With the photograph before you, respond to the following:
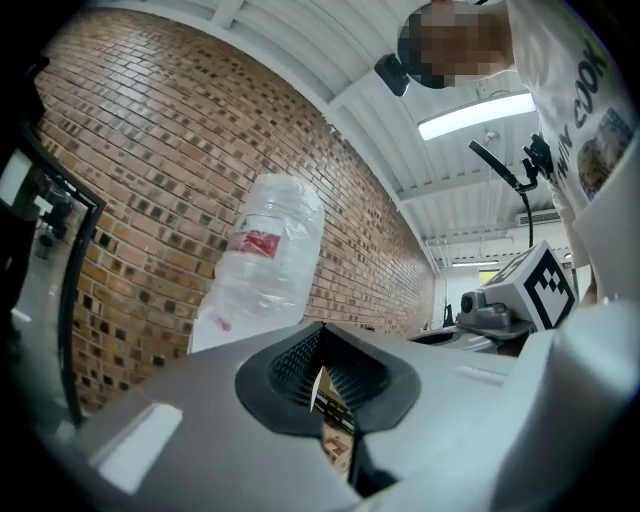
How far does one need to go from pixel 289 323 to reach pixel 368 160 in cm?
172.5

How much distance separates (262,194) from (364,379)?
391 millimetres

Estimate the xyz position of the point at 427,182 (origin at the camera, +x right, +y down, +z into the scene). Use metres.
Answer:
(1.573, -1.080, 1.879)

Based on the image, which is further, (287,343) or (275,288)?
(275,288)

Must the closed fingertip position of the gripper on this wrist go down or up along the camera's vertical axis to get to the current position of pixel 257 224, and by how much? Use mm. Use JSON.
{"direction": "up", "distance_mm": 120}

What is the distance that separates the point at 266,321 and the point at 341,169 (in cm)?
120.5

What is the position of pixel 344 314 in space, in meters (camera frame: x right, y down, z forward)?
(0.151, 0.425, 1.009)

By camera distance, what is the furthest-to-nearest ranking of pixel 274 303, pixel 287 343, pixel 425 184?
1. pixel 425 184
2. pixel 274 303
3. pixel 287 343

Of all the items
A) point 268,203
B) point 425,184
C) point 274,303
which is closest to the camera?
point 274,303

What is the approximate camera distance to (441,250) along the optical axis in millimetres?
3016

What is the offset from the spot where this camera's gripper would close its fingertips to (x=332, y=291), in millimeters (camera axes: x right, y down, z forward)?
(53, 187, 835)

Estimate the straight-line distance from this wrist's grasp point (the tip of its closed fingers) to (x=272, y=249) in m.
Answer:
0.24

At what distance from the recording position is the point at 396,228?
1833mm

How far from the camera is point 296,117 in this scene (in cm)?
83.8

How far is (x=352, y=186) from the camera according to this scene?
1204mm

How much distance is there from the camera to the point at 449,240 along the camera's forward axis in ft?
8.80

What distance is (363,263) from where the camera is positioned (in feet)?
3.98

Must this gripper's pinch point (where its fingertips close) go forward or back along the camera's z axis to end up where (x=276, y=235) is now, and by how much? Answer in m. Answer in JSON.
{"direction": "forward", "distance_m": 0.212}

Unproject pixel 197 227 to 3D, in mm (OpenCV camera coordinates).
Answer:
(-481, -102, 476)

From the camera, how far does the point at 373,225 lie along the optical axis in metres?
1.39

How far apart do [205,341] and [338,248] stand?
881 millimetres

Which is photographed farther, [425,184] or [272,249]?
[425,184]

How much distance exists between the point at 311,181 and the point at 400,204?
1.68 m

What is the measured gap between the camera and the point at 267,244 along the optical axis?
31.1cm

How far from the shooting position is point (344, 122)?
4.414 feet

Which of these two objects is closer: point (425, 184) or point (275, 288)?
point (275, 288)

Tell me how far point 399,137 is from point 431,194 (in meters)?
0.95
